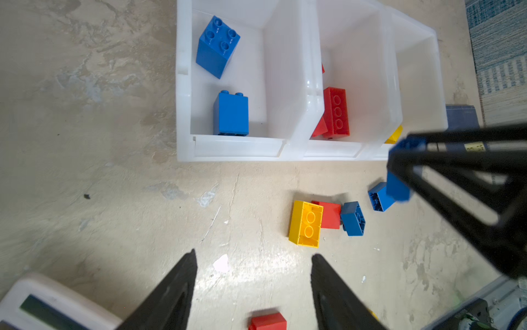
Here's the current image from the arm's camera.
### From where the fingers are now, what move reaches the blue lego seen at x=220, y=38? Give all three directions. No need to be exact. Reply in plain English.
It's 1 inch left, 4 inches up and 6 inches forward.

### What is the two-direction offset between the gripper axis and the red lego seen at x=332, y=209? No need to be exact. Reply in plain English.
Aligning the claw with the red lego seen at x=332, y=209 in the gripper frame takes 4 inches right and 3 inches down.

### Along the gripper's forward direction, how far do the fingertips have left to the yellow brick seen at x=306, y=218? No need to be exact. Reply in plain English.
4 inches forward.

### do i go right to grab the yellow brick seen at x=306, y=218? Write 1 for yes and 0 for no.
1

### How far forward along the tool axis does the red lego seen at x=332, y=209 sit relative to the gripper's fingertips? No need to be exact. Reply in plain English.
About 5 inches along the axis.

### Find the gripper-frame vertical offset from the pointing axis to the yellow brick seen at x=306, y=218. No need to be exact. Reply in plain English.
The TCP, moving up or down in the tool frame to center on the yellow brick seen at x=306, y=218, needs to go 3 inches down.

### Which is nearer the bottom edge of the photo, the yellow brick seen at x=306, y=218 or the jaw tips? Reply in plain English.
The jaw tips are nearer the bottom of the photo than the yellow brick seen at x=306, y=218.

